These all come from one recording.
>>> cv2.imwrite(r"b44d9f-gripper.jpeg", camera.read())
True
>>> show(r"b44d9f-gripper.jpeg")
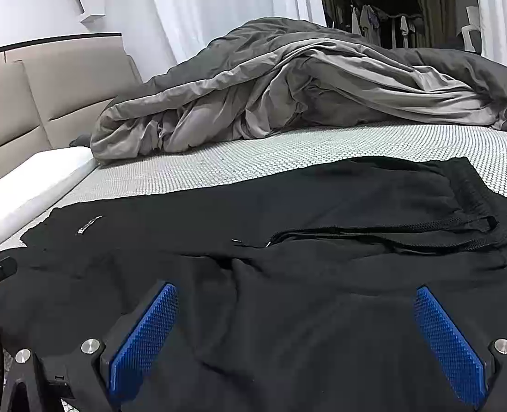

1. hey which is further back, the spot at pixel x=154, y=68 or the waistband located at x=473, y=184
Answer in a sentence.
That would be the spot at pixel x=154, y=68.
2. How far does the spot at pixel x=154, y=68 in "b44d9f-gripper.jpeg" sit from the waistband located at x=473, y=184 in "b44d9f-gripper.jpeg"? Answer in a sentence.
It's about 210.0 cm.
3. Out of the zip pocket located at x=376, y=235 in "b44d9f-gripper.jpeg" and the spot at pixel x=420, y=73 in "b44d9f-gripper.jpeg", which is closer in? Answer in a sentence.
It's the zip pocket located at x=376, y=235 in "b44d9f-gripper.jpeg".
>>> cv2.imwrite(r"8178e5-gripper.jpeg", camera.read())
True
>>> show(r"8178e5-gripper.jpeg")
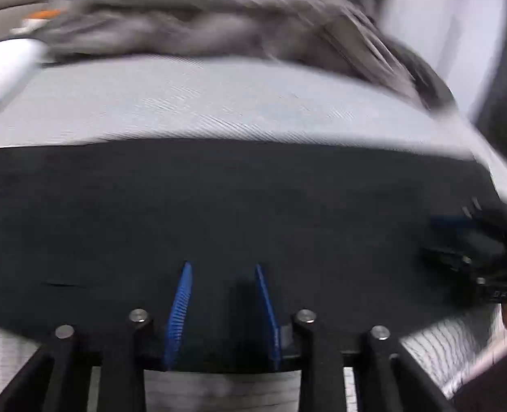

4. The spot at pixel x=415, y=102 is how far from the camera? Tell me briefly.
Close to 81.1 cm.
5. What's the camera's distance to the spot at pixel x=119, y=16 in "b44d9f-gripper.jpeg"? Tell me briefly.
Close to 159.4 cm.
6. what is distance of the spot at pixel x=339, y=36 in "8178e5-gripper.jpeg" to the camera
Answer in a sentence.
It's 63.2 cm away.
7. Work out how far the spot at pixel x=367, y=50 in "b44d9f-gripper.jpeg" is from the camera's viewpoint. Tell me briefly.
60.6 cm or so.
